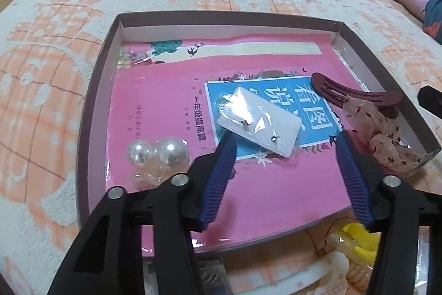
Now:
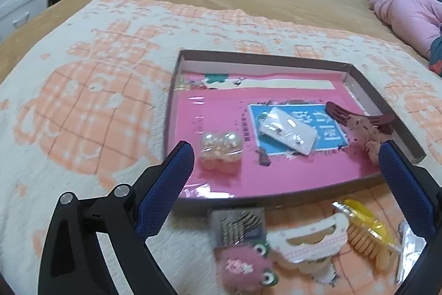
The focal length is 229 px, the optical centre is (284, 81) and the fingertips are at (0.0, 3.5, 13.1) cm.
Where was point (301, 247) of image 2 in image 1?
out of view
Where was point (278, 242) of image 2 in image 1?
out of view
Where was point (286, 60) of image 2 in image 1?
[260, 18]
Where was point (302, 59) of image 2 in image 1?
[280, 16]
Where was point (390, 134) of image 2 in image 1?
[395, 119]
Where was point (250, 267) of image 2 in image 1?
out of view
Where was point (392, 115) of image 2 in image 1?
[398, 93]
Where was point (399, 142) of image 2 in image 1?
[406, 129]
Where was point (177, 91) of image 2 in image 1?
[113, 70]
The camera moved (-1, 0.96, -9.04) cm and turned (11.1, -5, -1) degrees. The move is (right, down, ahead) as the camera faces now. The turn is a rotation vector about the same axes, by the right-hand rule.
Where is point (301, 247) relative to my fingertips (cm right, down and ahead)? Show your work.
In image 1: out of view, so can't triangulate
Estimated depth ≈ 14.0 cm
Right of the camera ≈ 1.2 cm
Down from the camera ≈ 12.7 cm
Offset = (right, down, depth) - fingertips = (1.2, 12.7, 14.0) - (0.0, 3.5, 13.1) = (1.2, 9.2, 0.9) cm
Would closing now pinch that exact spot? no
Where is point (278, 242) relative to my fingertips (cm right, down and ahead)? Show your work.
In image 1: out of view, so can't triangulate
Estimated depth ≈ 13.9 cm
Right of the camera ≈ -0.5 cm
Down from the camera ≈ 12.0 cm
Offset = (right, down, depth) - fingertips = (-0.5, 12.0, 13.9) - (0.0, 3.5, 13.1) = (-0.5, 8.5, 0.8) cm
Would closing now pinch that exact spot? no
